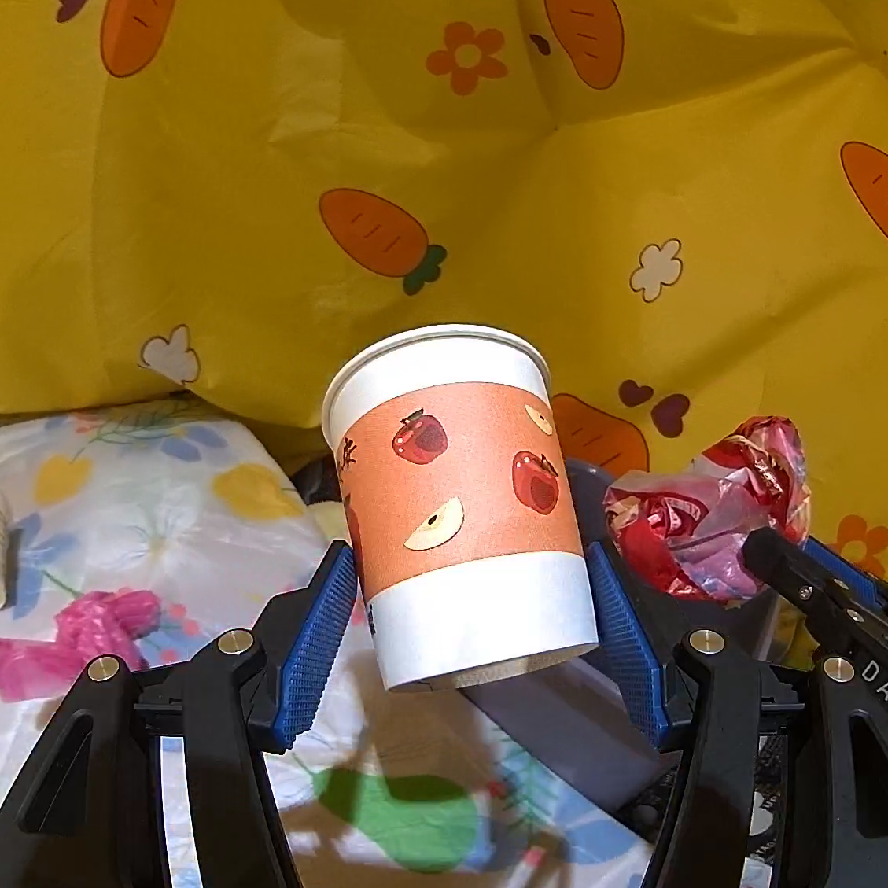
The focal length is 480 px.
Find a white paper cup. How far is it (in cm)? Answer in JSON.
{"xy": [440, 430], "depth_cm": 10.6}
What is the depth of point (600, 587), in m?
0.10
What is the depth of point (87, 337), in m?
0.29
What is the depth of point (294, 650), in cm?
7.4
